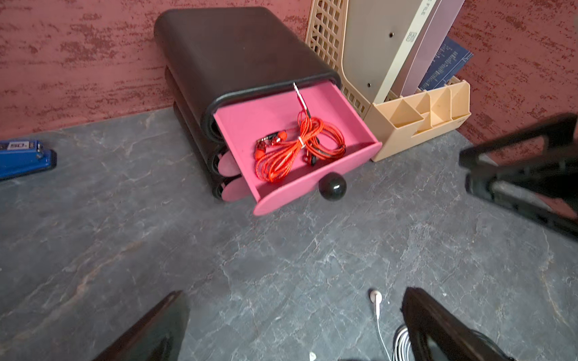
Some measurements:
**Question:** Please report the distance between the lens and the spot at pixel (x=295, y=107). Reply in plain English.
**Answer:** It's roughly 313mm from the lens.

**Question:** Can you tell if the pink drawer seen at (x=282, y=198) is closer to the camera than the spot at pixel (x=31, y=206)? Return a boolean.
**Answer:** True

**Question:** If you stretched a string from the spot at pixel (x=178, y=44) straight to the pink drawer seen at (x=282, y=198), how long would it be? Reply in plain English.
**Answer:** That's roughly 219mm.

**Question:** what is distance of the spot at pixel (x=107, y=331) to the camera
Reply in plain English.
**Answer:** The spot at pixel (x=107, y=331) sits about 260mm away.

**Question:** Is the spot at pixel (x=354, y=216) further away from the camera than the spot at pixel (x=178, y=44)? Return a boolean.
**Answer:** True

**Question:** What's the depth of the spot at pixel (x=116, y=22) in this frame? Reply in plain English.
**Answer:** Around 353mm.

